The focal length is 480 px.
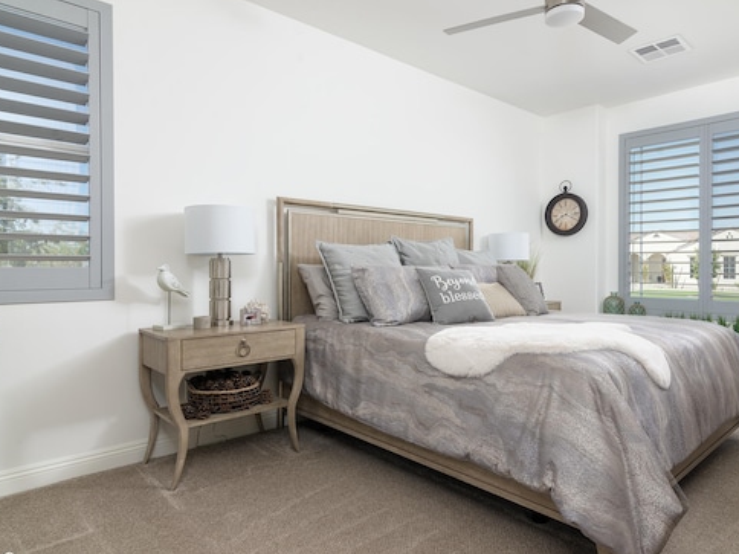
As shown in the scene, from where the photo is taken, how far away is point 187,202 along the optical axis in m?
2.72

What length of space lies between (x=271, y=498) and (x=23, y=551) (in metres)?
0.86

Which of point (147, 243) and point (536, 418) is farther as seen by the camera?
point (147, 243)

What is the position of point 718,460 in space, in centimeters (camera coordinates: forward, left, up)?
(242, -179, -94)

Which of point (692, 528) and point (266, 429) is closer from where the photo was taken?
point (692, 528)

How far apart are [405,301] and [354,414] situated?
0.67 meters

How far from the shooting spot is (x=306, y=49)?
3.22 meters

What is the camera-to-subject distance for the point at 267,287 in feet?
10.1

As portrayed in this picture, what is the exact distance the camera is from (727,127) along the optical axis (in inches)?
158

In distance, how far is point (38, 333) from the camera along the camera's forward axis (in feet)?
7.58

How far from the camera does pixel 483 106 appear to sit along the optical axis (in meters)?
4.49

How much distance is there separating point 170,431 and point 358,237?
5.50ft

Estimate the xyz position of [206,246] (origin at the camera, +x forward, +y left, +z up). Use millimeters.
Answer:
(2445, 804, 154)

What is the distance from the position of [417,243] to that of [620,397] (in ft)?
6.47

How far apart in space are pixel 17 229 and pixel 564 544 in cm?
264

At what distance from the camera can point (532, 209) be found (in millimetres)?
5059

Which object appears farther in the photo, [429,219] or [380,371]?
[429,219]

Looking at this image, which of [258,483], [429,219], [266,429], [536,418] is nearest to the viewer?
[536,418]

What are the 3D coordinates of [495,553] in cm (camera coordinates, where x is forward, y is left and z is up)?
(168, -44, -95)

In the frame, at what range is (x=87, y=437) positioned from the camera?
2448 mm

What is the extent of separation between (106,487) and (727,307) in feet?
15.4

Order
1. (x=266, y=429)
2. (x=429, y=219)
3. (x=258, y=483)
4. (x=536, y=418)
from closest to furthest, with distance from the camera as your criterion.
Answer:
1. (x=536, y=418)
2. (x=258, y=483)
3. (x=266, y=429)
4. (x=429, y=219)

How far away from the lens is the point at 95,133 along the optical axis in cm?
243
